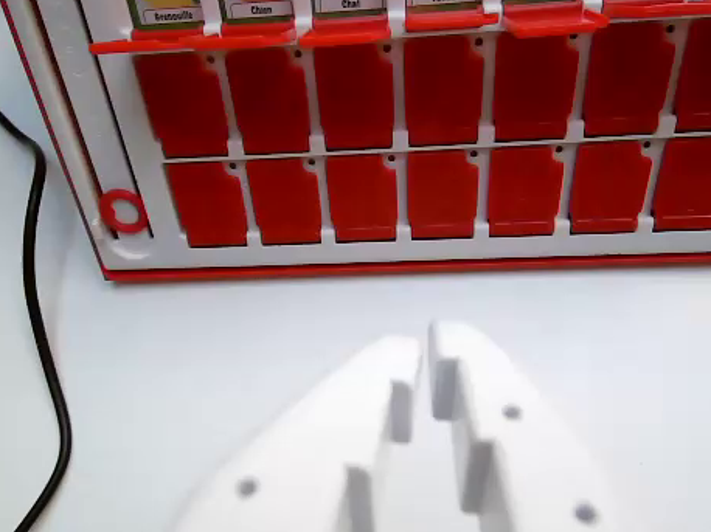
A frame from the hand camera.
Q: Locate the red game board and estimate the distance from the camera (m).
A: [489, 145], 0.202 meters
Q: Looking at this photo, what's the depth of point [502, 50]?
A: About 0.184 meters.
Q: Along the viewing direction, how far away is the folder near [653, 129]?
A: I'd need a view that shows the folder, and this one doesn't.
